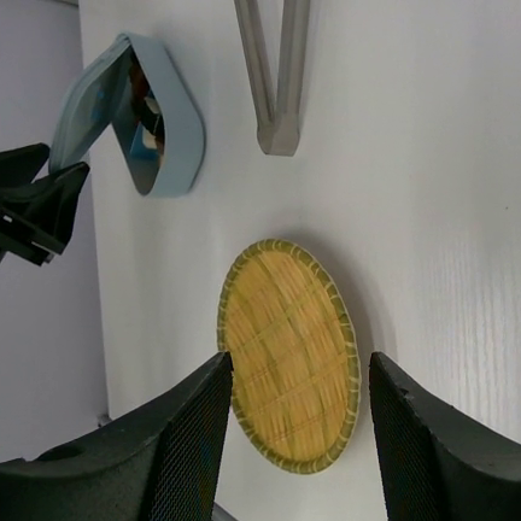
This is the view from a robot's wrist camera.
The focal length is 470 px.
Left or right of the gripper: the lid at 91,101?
Left.
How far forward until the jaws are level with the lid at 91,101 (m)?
The lid at 91,101: 0.345 m.
